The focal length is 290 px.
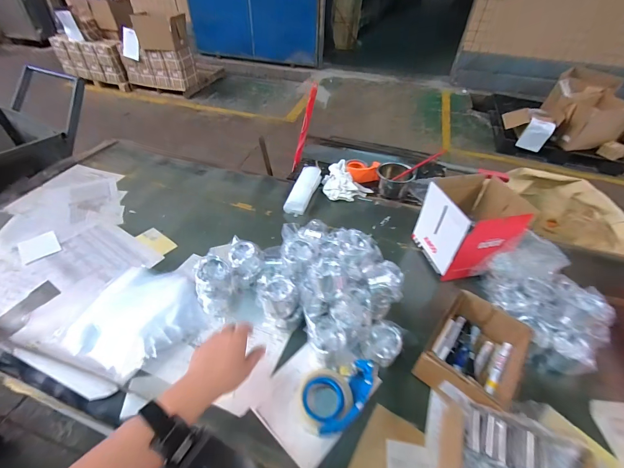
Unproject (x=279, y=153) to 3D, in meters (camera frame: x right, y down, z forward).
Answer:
(-0.294, -0.727, 2.658)

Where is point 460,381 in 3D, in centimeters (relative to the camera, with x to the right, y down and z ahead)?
(25.9, 25.8, 51.1)

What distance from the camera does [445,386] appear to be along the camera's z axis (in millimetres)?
554

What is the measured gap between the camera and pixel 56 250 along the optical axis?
798 millimetres

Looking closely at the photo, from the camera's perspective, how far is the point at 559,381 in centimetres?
60.2

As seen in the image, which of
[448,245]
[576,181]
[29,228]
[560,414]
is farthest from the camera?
[576,181]

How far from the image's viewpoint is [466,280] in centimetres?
80.6

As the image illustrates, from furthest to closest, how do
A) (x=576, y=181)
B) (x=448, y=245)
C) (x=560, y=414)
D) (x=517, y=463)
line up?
1. (x=576, y=181)
2. (x=448, y=245)
3. (x=560, y=414)
4. (x=517, y=463)

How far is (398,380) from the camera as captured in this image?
0.602m

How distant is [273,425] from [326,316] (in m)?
0.220

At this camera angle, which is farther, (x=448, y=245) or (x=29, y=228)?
(x=29, y=228)

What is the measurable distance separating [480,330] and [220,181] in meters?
0.907

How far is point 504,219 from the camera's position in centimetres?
67.6

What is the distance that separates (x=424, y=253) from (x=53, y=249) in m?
1.023

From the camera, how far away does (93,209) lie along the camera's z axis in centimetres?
92.6

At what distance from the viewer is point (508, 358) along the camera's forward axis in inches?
23.47

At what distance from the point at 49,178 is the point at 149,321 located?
0.756m

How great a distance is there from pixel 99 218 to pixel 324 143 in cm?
88.7

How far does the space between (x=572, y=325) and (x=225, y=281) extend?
0.763m

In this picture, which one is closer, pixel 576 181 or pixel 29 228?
pixel 29 228

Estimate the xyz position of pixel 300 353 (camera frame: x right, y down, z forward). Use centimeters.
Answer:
(-2.4, 25.4, 62.2)

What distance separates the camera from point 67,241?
828 mm

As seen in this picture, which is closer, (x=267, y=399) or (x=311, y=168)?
(x=267, y=399)
